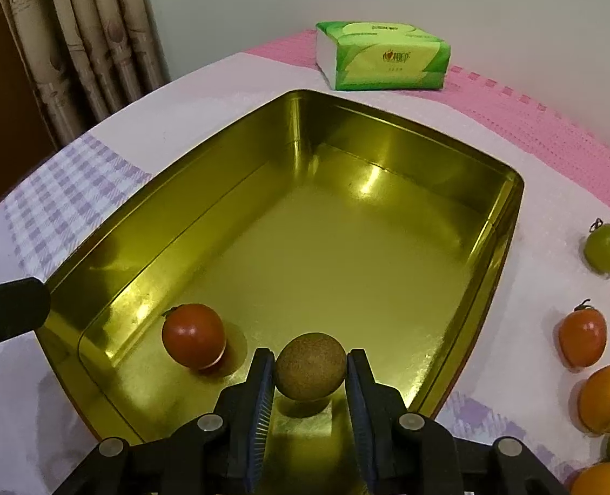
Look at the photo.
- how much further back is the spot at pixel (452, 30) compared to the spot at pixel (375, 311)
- 19 cm
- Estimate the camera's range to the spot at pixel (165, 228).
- 19 cm
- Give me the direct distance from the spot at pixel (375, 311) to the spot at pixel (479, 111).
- 27 cm
